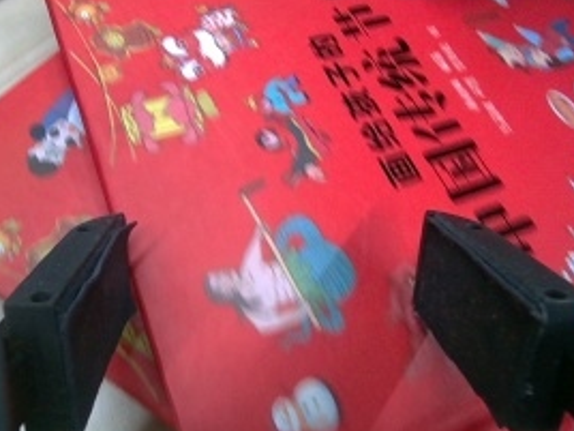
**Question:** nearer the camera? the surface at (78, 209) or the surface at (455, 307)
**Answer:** the surface at (455, 307)

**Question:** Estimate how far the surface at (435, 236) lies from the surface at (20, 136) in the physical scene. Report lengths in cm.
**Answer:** 10.6 cm

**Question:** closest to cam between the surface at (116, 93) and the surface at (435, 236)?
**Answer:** the surface at (435, 236)

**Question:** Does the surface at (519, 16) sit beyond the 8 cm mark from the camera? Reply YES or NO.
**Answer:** YES

